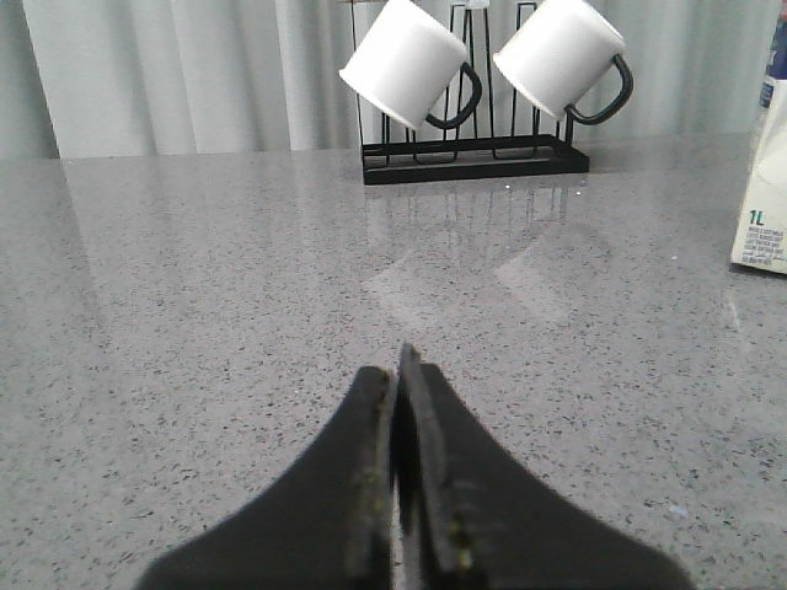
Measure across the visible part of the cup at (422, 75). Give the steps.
Actual size ≈ 12.4 cm
Endpoints: (366, 35), (472, 110)
Apparent size = √((472 − 366)² + (110 − 35)²) = 130 px
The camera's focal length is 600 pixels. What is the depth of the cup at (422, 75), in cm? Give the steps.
Depth = focal length × actual size / apparent size = 600 × 12.4 / 130 = 57.2 cm
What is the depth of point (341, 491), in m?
0.072
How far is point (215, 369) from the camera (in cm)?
29.6
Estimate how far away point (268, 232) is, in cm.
48.0
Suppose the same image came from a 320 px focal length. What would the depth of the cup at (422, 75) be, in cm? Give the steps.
Depth = focal length × actual size / apparent size = 320 × 12.4 / 130 = 30.5 cm
